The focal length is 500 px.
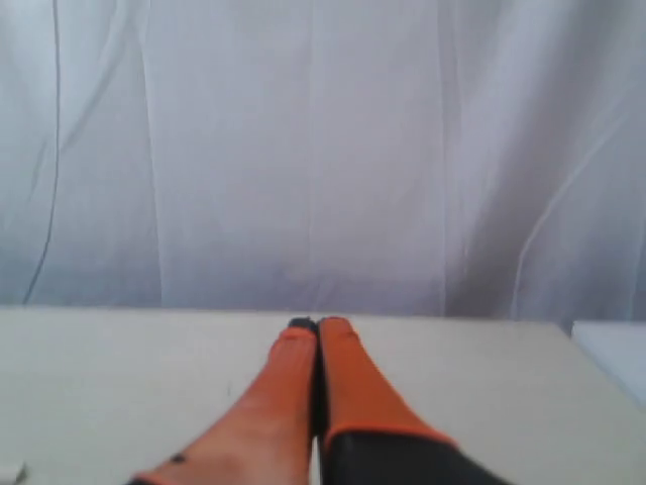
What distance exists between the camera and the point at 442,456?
66 mm

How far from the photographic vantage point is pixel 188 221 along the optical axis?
79.8cm

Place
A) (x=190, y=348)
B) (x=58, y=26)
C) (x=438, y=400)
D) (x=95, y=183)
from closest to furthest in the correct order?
(x=438, y=400) < (x=190, y=348) < (x=58, y=26) < (x=95, y=183)

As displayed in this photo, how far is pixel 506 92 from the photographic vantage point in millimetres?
733

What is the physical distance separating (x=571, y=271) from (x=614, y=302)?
0.092 meters

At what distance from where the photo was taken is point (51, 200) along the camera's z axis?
2.614 feet

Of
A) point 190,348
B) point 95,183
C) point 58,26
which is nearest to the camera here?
point 190,348

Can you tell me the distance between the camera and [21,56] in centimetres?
72.8

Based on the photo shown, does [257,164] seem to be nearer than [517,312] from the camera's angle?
Yes

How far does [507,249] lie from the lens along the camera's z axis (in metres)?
0.807

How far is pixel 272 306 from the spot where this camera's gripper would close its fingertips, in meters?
0.718

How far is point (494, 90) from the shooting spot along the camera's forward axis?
0.732 metres

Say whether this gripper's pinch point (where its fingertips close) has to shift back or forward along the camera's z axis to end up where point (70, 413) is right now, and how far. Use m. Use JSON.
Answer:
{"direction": "forward", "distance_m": 0.376}

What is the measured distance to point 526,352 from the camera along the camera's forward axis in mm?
642

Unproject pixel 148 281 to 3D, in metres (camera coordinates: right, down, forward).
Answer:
(-0.285, 0.099, 0.824)

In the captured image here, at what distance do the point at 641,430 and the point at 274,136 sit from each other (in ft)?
1.895

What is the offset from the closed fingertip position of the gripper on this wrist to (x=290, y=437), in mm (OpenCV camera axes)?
(-4, -2, -51)

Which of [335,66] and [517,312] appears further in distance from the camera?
[517,312]

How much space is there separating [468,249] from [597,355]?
238 millimetres

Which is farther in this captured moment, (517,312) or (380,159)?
(517,312)

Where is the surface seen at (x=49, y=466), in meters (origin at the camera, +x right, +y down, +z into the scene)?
(-0.233, 0.210, 0.430)

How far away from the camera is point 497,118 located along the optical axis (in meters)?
0.745

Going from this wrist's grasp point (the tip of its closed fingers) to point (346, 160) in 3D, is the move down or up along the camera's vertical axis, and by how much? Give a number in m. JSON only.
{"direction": "up", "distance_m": 0.126}

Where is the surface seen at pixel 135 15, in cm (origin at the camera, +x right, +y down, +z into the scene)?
(-26.1, -28.9, 70.4)

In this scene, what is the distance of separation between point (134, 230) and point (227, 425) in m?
0.788

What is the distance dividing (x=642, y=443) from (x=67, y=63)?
0.849 metres

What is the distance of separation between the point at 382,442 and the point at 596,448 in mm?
510
